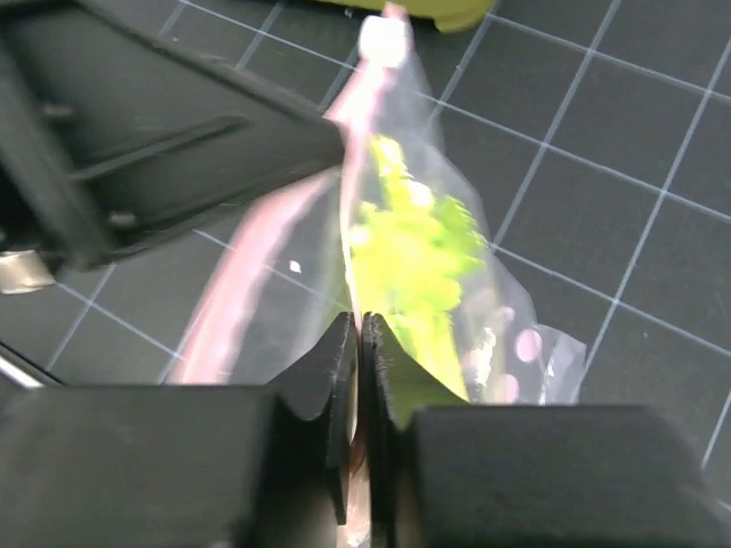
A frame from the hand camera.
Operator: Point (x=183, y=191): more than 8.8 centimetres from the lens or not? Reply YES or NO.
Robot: YES.
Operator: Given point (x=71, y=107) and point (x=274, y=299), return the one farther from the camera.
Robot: Point (x=274, y=299) is further away.
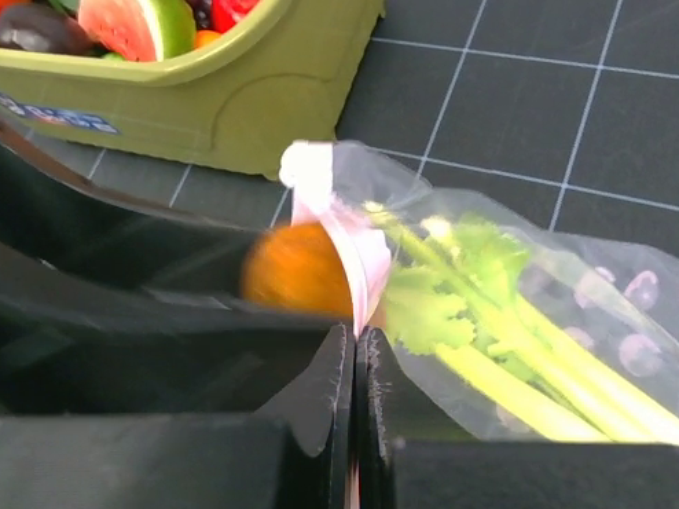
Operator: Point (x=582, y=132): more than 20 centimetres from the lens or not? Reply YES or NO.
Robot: YES.
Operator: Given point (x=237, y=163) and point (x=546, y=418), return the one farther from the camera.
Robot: Point (x=237, y=163) is further away.
